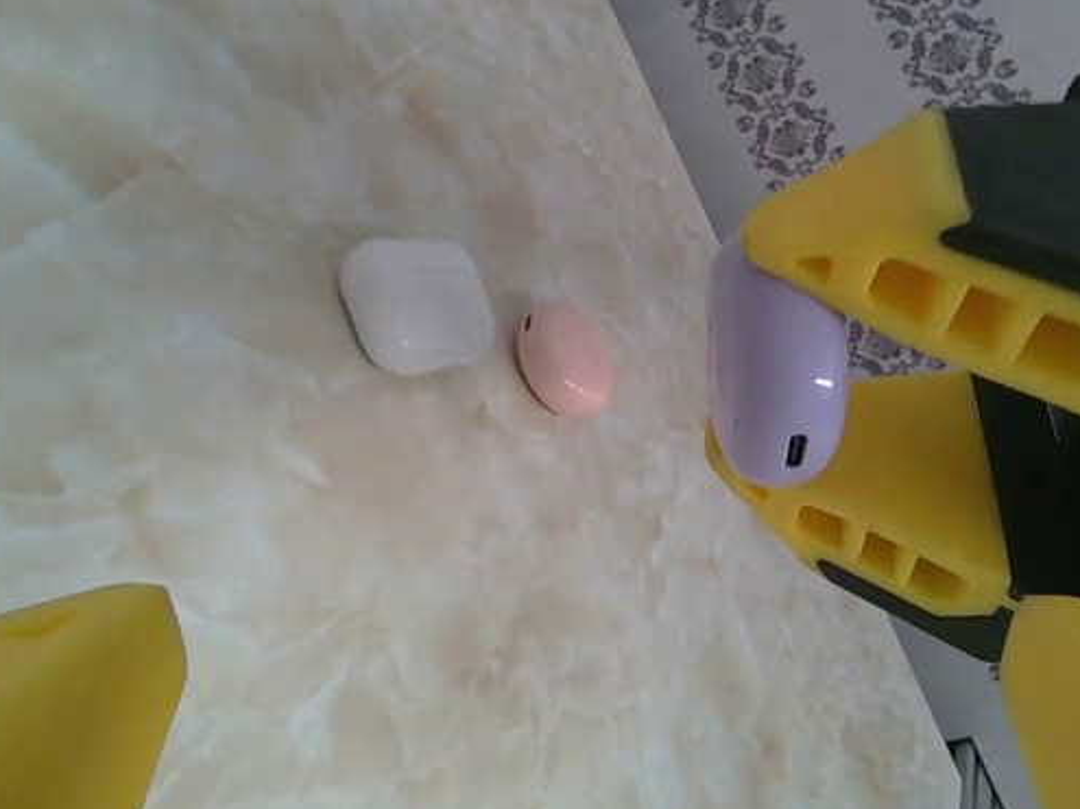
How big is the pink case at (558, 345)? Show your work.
Actual span ≈ 4.9 cm
Opposite edges: (539, 303), (589, 414)
Span in the image = √((589 − 539)² + (414 − 303)²) = 122 px
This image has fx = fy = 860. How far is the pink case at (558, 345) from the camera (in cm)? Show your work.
Distance = focal length × actual span / span in the image = 860 × 4.9 / 122 = 34.5 cm
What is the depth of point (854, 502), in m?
0.16
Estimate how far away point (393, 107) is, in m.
0.34
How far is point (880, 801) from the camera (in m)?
0.47
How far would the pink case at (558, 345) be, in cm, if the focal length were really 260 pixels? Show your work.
Distance = focal length × actual span / span in the image = 260 × 4.9 / 122 = 10.4 cm
